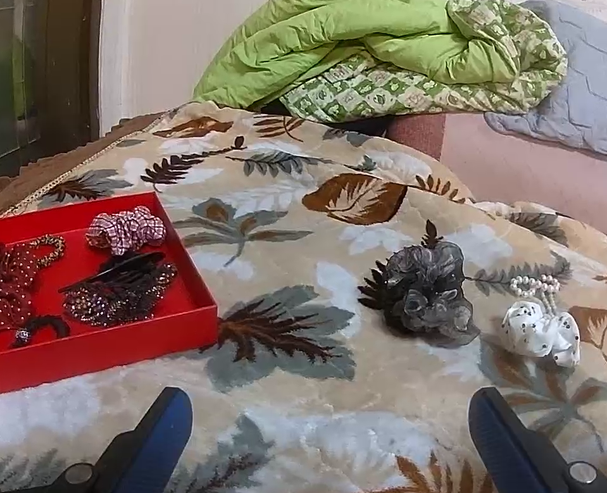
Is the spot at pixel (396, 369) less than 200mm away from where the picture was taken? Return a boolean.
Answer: False
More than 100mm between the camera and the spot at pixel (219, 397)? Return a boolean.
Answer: True
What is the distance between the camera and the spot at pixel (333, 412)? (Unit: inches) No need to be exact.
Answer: 10in.
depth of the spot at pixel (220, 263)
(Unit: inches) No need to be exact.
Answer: 16in.
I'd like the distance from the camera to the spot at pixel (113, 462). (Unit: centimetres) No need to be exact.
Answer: 7cm.
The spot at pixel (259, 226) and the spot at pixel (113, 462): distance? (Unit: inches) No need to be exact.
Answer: 16in.
